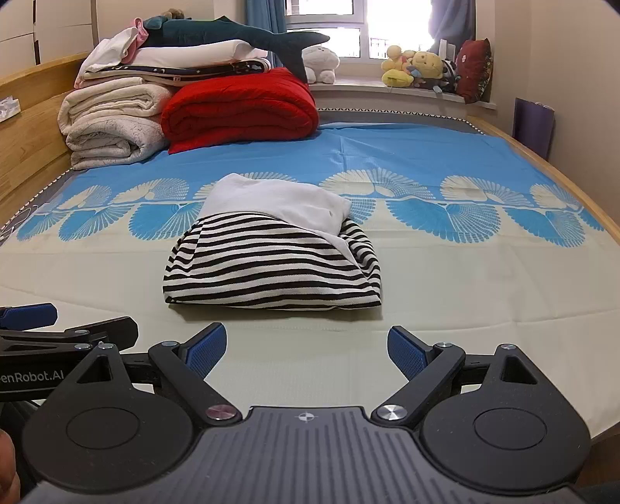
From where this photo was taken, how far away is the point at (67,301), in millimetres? Depth: 401mm.
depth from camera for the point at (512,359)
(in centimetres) About 7.4cm.
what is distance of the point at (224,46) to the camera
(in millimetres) Close to 825mm.
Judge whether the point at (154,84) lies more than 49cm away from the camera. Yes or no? yes
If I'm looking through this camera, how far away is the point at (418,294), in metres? 0.389m from the camera.
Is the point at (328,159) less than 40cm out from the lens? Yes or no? no
